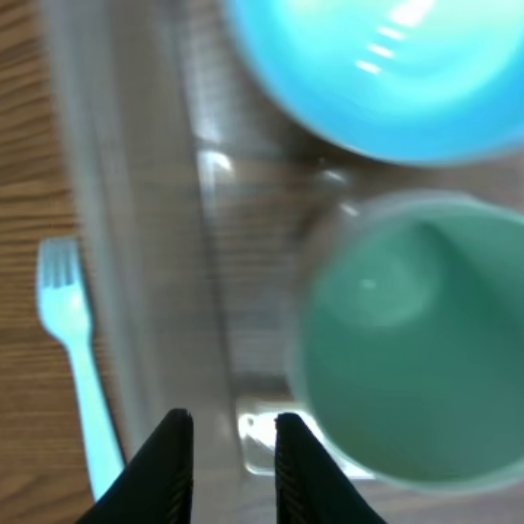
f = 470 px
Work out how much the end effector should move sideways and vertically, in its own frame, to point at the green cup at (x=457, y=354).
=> 7.8 centimeters to the right, then 2.9 centimeters down
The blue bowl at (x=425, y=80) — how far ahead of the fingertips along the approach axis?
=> 11.5 centimeters
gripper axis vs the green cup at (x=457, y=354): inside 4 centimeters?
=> No
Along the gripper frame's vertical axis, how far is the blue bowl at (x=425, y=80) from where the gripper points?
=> 5.6 centimeters up
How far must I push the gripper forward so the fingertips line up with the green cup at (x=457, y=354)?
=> 6.3 centimeters
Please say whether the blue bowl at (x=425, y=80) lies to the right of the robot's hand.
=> Yes
